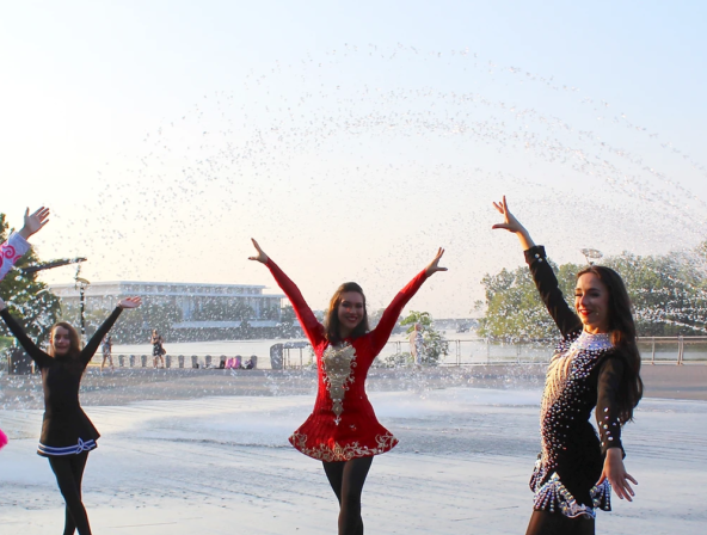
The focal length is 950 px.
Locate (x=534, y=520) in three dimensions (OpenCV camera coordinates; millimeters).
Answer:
(775, 1083, 4018)

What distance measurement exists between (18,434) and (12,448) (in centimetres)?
192

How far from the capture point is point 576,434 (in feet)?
13.2

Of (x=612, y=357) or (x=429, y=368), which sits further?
(x=429, y=368)

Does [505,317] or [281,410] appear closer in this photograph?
[281,410]

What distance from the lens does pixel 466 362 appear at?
112ft

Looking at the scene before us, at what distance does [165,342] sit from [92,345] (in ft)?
141

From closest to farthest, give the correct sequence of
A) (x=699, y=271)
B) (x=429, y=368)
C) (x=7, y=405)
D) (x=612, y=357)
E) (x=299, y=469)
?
(x=612, y=357)
(x=299, y=469)
(x=699, y=271)
(x=7, y=405)
(x=429, y=368)

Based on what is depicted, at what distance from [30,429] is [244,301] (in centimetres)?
2935

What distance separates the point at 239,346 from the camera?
48.9 m

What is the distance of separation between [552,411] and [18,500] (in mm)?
6522

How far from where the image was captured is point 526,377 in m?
27.8

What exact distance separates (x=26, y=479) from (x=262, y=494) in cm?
285

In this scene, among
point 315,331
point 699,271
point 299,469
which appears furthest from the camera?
point 699,271

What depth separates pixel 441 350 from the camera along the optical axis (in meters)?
34.4

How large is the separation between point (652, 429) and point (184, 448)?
23.7 feet

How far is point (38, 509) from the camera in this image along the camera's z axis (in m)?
8.46

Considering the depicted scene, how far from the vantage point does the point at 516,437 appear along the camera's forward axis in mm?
13767

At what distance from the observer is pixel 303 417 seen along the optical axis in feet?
54.5

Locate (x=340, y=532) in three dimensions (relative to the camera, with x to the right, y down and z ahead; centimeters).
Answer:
(-7, 152, 535)

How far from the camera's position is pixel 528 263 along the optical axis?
484 centimetres

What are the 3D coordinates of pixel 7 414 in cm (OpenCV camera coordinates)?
(-674, 287, 1815)

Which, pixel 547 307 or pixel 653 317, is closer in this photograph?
pixel 547 307
